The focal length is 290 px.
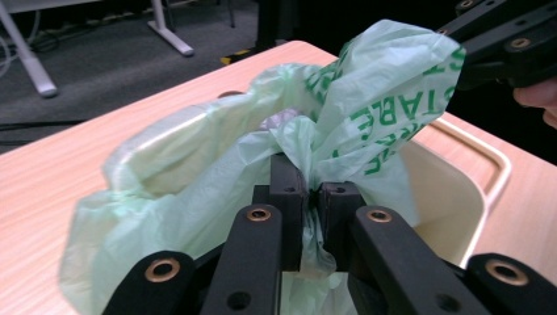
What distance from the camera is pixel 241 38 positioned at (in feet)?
6.661

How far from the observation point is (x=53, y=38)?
1.757m

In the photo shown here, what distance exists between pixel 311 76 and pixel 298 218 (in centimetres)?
11.4

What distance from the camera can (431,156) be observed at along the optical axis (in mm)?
184

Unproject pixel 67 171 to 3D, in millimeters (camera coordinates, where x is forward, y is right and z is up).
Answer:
(318, -238, -15)

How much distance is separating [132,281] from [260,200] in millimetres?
41

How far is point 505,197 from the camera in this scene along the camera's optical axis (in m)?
0.352

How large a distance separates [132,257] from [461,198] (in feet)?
0.600

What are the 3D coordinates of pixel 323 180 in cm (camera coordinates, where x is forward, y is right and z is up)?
(10.2, 1.6, -0.8)

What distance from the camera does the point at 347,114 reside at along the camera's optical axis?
0.105m

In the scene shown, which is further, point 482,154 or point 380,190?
point 482,154

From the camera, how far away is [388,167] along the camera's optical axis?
0.118 meters

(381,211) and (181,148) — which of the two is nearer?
(381,211)

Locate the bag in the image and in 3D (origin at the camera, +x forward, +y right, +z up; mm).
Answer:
(367, 99), at (104, 32, 21)

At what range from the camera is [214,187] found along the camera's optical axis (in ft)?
0.392

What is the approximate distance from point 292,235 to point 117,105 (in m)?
1.561

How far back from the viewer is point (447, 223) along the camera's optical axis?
185 mm

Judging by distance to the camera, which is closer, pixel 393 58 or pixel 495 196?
pixel 393 58
